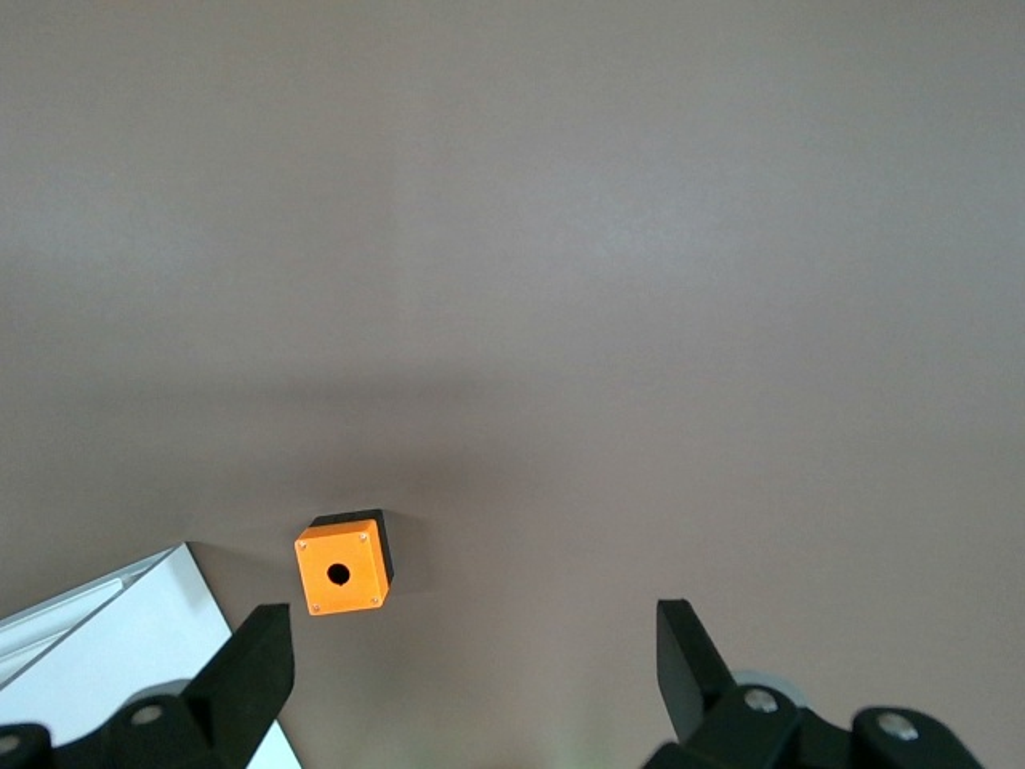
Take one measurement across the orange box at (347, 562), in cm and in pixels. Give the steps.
Physical span: about 8.6 cm
Endpoints: (300, 569), (390, 556)
Span in the image = sqrt((390 - 300)^2 + (569 - 556)^2) = 91 px
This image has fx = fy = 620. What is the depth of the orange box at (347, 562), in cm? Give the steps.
Depth = focal length * physical span / span in the image = 620 * 8.6 / 91 = 58.6 cm
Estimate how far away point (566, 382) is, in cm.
61.5
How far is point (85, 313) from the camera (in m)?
0.607
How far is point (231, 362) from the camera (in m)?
0.614
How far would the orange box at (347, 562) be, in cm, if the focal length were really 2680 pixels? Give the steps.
Depth = focal length * physical span / span in the image = 2680 * 8.6 / 91 = 253.3 cm
